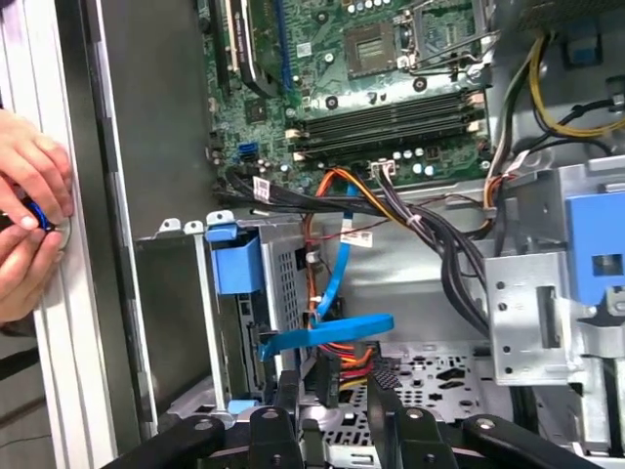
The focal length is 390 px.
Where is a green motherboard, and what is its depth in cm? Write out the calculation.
Pixel: (358, 85)
Edges: (209, 96), (484, 96)
Apparent span = 484 - 209 = 275 px
Real span ≈ 24.6 cm
Distance = focal length * real span / apparent span = 390 * 24.6 / 275 = 34.9 cm
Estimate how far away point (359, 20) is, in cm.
33.1
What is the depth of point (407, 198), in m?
0.33
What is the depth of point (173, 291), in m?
0.29
